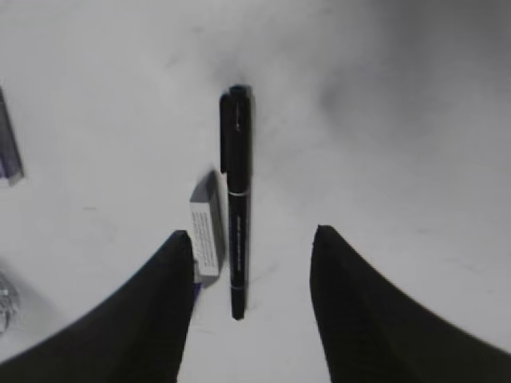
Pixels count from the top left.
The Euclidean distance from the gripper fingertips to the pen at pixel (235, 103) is 72 mm.
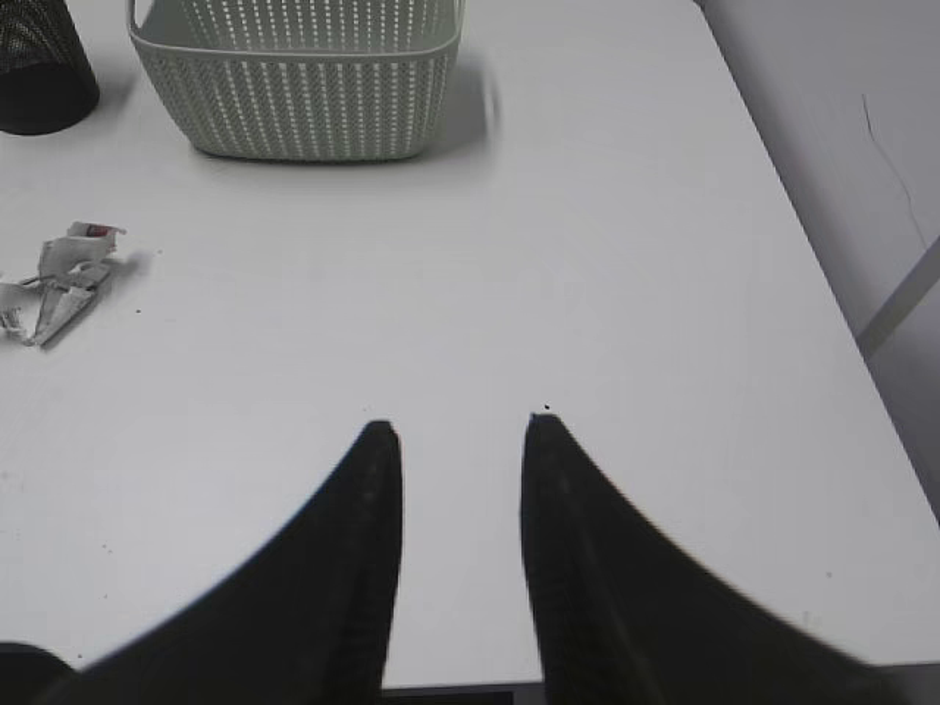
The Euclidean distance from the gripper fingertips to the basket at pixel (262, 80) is 380 mm.
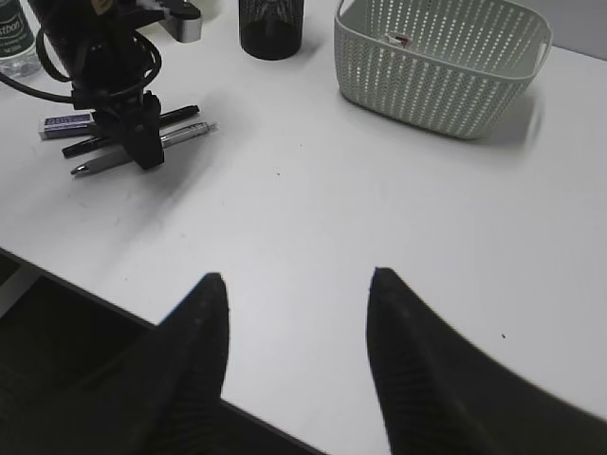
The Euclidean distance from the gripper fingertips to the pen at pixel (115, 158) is 375 mm.
